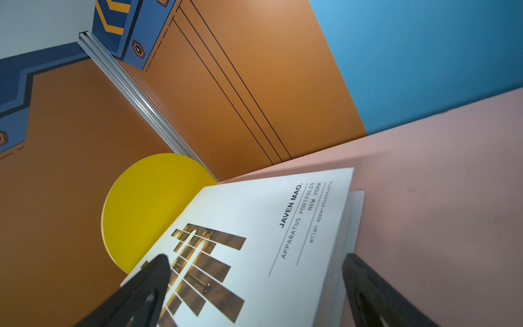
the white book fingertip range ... 7.1 centimetres.
